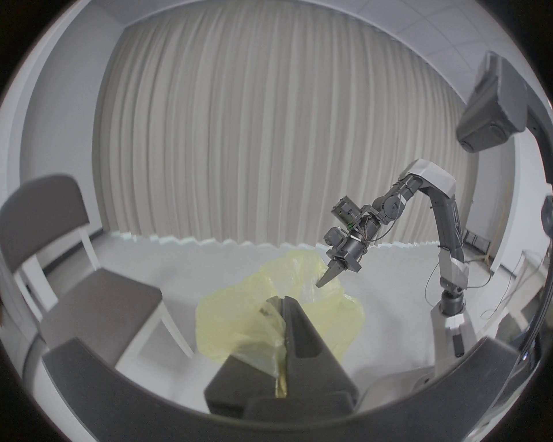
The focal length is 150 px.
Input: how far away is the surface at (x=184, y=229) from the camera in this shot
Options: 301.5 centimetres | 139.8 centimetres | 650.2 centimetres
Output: 139.8 centimetres
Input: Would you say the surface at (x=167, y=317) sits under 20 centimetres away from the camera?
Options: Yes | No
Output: No
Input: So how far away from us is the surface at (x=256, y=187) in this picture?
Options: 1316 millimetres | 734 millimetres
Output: 1316 millimetres
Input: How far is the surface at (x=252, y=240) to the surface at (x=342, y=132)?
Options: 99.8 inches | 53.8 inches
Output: 53.8 inches
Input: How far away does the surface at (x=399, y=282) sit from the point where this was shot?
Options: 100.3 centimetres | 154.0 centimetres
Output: 100.3 centimetres
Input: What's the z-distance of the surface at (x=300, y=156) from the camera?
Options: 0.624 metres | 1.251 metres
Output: 1.251 metres
